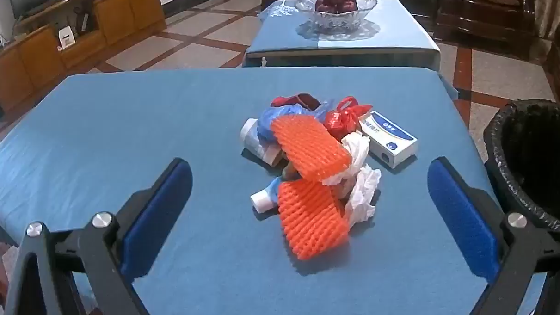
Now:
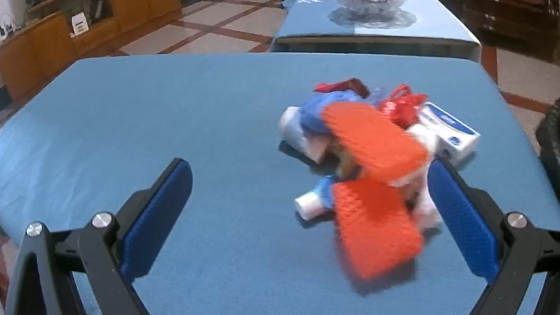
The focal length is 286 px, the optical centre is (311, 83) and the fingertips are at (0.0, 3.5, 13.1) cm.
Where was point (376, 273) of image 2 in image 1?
[309, 256]
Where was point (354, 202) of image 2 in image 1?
[294, 198]
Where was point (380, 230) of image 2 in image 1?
[313, 220]
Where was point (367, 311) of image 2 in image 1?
[306, 289]
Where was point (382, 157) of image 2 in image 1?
[314, 161]
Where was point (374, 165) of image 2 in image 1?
[307, 168]
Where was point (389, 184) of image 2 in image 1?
[322, 183]
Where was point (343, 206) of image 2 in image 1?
[285, 201]
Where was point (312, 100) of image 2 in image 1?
[266, 113]
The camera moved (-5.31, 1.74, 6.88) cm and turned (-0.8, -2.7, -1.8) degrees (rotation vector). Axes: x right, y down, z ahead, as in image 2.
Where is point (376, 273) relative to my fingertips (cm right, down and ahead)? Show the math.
Same point in image 1: (309, 256)
Lens distortion: too large to triangulate
Depth ≈ 21.0 cm
Right of the camera ≈ 5.8 cm
Down from the camera ≈ 17.1 cm
From the fingertips = (right, down, depth) - fingertips = (5.8, 17.1, 21.0) - (0.0, 3.5, 13.1) = (5.8, 13.6, 7.9) cm
Would closing now pinch that exact spot? no
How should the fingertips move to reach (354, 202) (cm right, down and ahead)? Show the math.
Same point in image 1: (294, 198)
Lens distortion: too large to triangulate
Depth ≈ 26.2 cm
Right of the camera ≈ 4.3 cm
Down from the camera ≈ 11.8 cm
From the fingertips = (right, down, depth) - fingertips = (4.3, 11.8, 26.2) - (0.0, 3.5, 13.1) = (4.3, 8.3, 13.1) cm
Would closing now pinch that exact spot? no
